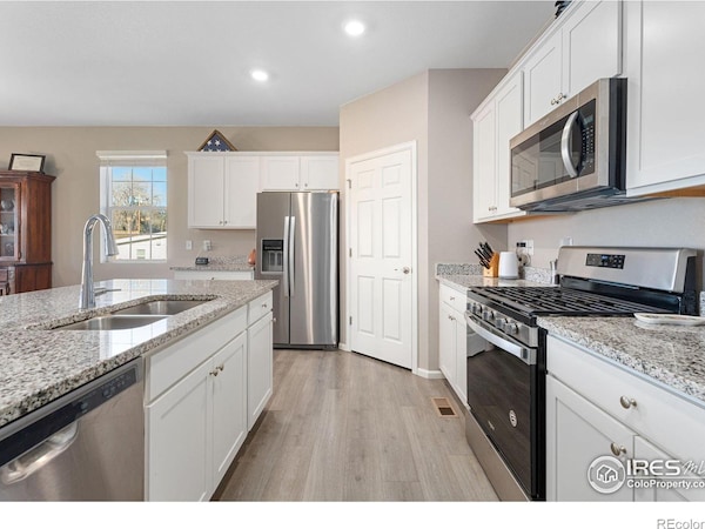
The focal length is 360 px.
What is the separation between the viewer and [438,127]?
319 centimetres

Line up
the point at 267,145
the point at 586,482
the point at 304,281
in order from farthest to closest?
the point at 267,145
the point at 304,281
the point at 586,482

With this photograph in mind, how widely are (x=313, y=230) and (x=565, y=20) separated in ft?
9.17

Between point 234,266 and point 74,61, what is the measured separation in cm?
261

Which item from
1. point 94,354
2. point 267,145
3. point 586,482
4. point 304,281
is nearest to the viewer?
point 94,354

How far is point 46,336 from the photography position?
103 cm

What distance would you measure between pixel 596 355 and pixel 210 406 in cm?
137

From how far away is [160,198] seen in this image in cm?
502

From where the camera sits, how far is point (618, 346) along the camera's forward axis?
921mm

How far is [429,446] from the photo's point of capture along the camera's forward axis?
206 centimetres

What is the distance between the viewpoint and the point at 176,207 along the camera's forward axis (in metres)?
4.92

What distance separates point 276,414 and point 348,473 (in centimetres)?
81

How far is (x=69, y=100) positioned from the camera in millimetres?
4086

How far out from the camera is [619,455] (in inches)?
35.9

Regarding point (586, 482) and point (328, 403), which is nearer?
point (586, 482)

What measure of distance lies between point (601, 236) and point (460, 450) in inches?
54.7

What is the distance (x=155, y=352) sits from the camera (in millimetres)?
1066

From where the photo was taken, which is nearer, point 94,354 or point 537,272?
point 94,354

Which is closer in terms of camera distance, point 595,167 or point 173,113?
point 595,167

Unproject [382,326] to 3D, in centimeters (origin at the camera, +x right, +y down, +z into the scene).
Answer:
(30, 61, 359)

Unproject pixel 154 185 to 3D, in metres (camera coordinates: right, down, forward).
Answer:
(-2.71, -1.09, 5.01)

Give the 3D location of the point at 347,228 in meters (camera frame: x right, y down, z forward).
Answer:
(-0.06, -0.39, 3.91)

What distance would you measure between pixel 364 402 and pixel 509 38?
9.63 ft
